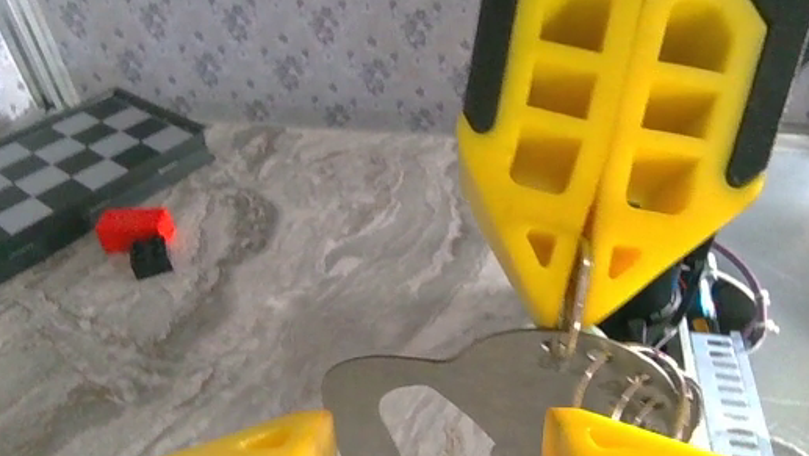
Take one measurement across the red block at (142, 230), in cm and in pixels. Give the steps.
Physical span ≈ 6.9 cm
Opposite edges: (96, 230), (174, 230)
Apparent span = 174 − 96 = 78 px
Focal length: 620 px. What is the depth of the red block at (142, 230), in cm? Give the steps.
Depth = focal length × physical span / apparent span = 620 × 6.9 / 78 = 54.8 cm
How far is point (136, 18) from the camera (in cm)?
79.4
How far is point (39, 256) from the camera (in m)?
0.569
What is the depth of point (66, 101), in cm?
87.8
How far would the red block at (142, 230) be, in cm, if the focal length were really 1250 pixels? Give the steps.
Depth = focal length × physical span / apparent span = 1250 × 6.9 / 78 = 110.6 cm
